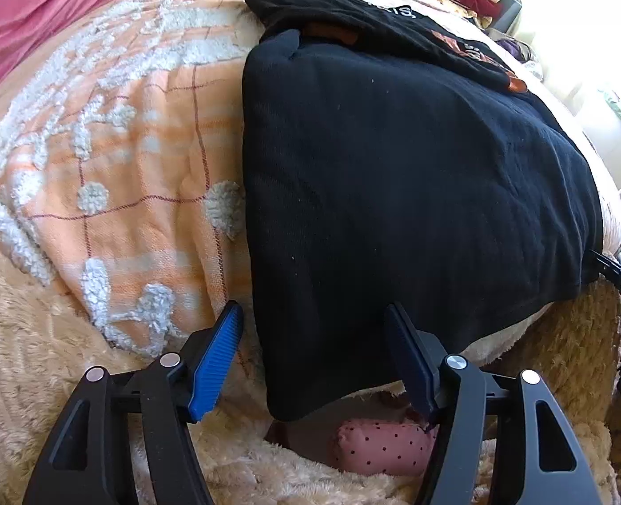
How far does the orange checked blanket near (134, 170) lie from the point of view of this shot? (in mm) 104 millimetres
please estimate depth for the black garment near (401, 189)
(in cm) 12.4 centimetres
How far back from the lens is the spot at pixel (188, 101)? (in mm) 121 millimetres
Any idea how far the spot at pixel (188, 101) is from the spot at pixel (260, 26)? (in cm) 15.0 centimetres
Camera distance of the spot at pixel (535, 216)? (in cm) 15.7 centimetres
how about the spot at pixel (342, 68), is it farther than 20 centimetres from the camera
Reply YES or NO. NO
